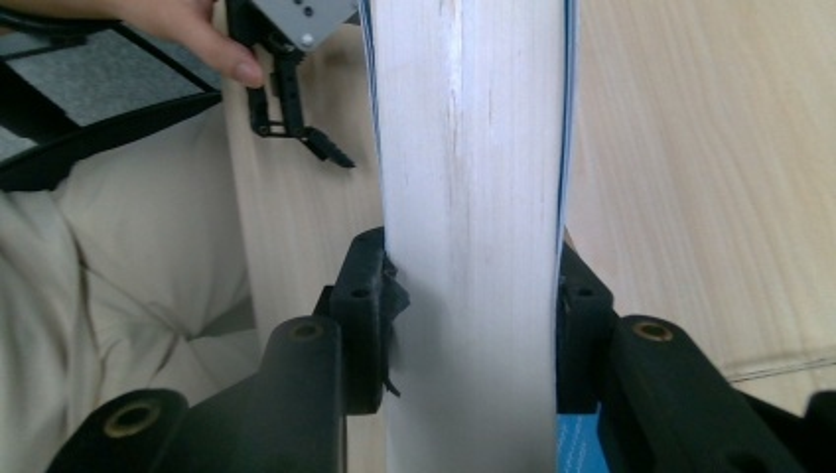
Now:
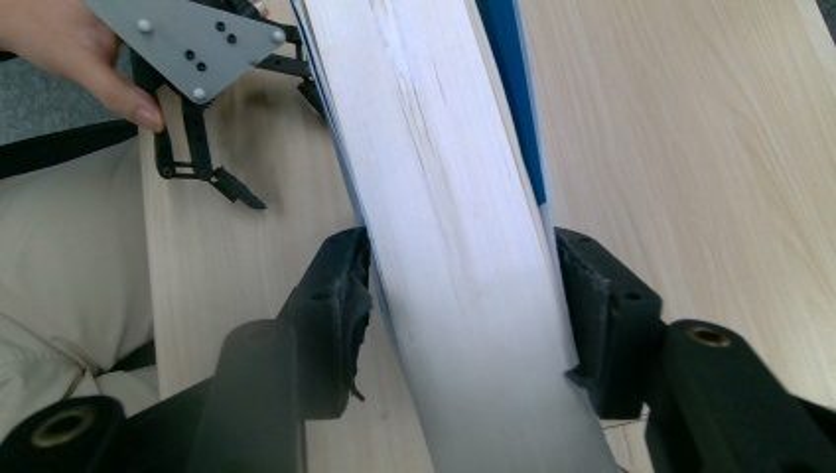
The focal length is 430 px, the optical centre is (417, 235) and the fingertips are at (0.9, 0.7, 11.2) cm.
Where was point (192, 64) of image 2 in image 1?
[299, 8]
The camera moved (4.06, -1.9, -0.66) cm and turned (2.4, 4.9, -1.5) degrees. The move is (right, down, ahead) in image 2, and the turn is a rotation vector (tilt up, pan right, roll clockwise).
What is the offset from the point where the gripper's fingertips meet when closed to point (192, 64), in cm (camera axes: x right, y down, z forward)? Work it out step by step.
In image 1: (299, 8)
Lens distortion: small
Corrected for the turn = (299, 8) rotated by (-2.4, -4.9, 1.5) degrees = (267, 21)
Shift in x = 267 − 192 = 75 px
Pixels from centre = 267 − 417 = -150 px
Depth = (focal length × move right − pixels from centre × move ahead) ÷ shift = (430 × 4.06 − (-150) × (-0.66)) ÷ 75 = (1745.8 − 99) ÷ 75 = 1646.8 ÷ 75 = 22.0 cm
Right of the camera ≈ -11.6 cm
Down from the camera ≈ -8.9 cm
From the fingertips = (right, down, depth) − fingertips = (-11.6, -8.9, 22.0) − (0.9, 0.7, 11.2) = (-12.5, -9.6, 10.8) cm
Between the fingers? no
